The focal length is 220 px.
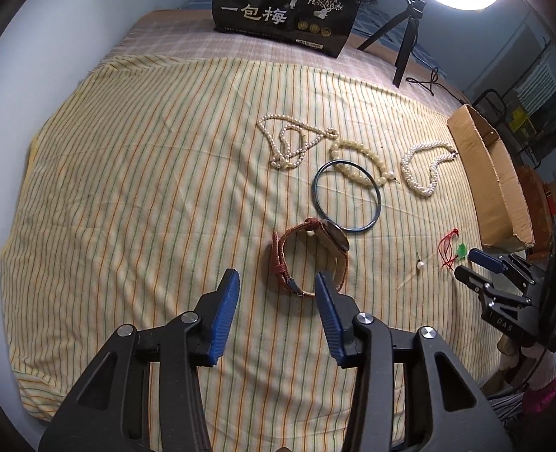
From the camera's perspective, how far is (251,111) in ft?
0.68

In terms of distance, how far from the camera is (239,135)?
7.61 inches

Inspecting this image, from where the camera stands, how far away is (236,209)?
17.2 cm

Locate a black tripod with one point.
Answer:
(406,41)

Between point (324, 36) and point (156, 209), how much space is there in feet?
1.16

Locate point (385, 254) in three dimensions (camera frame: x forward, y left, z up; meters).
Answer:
(0.187, -0.100, -0.027)

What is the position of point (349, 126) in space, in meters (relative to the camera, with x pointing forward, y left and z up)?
(0.229, -0.084, 0.115)

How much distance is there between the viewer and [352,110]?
9.46 inches

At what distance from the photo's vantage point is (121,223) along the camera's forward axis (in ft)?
0.48

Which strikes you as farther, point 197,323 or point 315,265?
point 315,265

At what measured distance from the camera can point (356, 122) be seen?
23.4 cm

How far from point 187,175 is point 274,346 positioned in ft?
0.50

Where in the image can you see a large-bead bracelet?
(360, 146)

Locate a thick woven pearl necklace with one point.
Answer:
(418, 187)

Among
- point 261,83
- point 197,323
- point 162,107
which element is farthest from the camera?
point 261,83

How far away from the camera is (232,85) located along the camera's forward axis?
0.21 metres

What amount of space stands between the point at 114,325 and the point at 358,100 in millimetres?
365

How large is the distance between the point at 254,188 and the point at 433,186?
0.22m

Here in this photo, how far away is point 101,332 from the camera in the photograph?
0.12 meters

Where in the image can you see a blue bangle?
[360, 228]

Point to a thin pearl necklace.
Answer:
[279,118]

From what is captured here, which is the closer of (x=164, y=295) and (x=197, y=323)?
(x=197, y=323)

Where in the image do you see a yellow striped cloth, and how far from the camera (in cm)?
[149, 172], 16.4 cm
